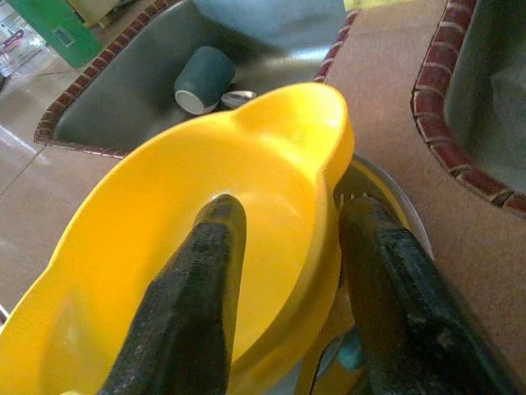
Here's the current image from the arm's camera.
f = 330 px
length estimate for the teal cup: 11 cm.
width of the teal cup in scene: 7 cm.
the teal cup z distance from camera: 54 cm.
